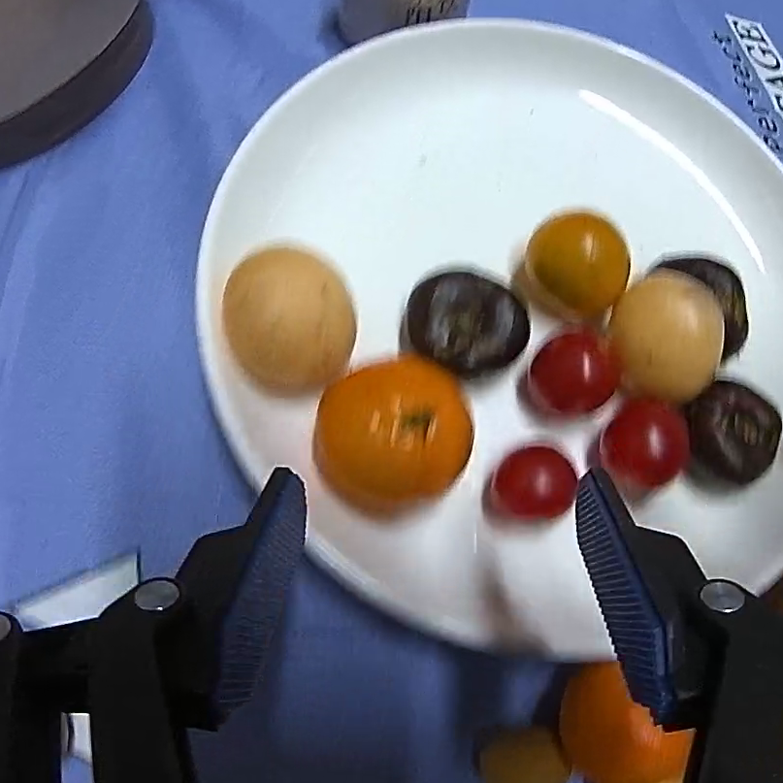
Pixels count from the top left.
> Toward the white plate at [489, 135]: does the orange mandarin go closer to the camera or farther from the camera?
farther
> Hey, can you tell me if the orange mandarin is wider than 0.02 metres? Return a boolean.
True
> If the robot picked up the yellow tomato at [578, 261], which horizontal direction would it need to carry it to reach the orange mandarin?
left
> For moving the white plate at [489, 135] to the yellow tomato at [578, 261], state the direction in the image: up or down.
down
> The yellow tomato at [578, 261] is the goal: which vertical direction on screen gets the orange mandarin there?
up
